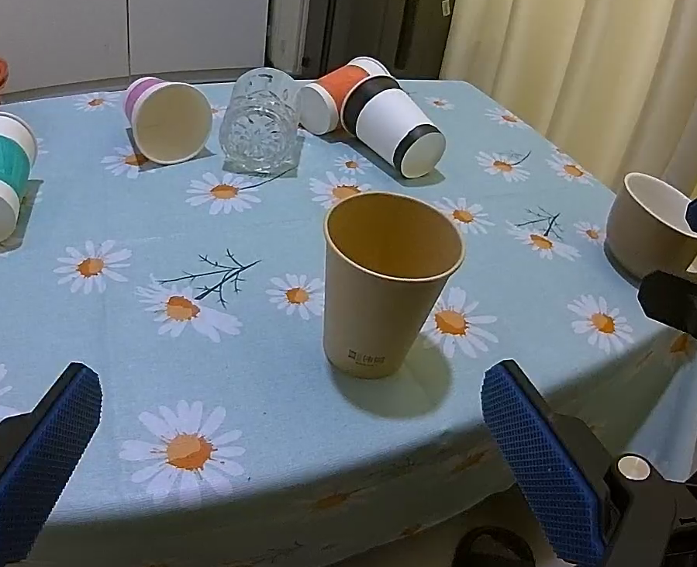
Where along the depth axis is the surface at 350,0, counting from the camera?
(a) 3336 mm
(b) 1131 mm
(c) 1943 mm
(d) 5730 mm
b
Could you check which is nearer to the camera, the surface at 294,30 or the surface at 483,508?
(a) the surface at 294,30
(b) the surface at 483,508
b
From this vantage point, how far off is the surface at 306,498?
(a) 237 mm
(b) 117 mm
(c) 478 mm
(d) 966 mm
a
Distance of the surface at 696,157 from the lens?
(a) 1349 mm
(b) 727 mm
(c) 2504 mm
b
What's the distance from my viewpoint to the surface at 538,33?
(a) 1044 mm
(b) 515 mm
a
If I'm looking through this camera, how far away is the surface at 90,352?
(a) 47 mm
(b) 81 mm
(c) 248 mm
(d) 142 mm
c
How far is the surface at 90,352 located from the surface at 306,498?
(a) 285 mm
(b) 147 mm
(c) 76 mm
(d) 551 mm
b
